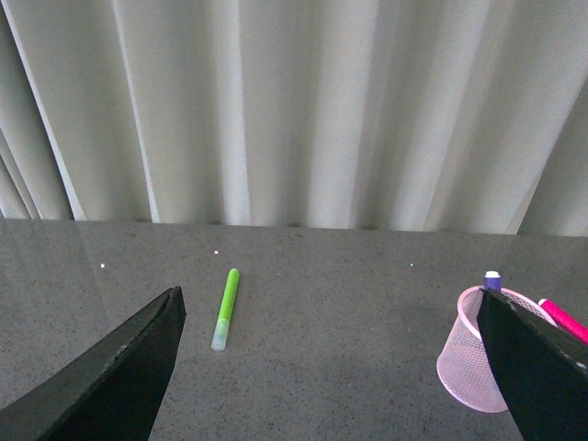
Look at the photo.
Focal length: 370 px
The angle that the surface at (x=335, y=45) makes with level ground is 87°.
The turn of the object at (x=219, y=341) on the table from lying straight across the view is 89°.
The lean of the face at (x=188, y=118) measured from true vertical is 3°.
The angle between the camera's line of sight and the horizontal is 31°.
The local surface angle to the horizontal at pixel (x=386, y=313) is 0°.
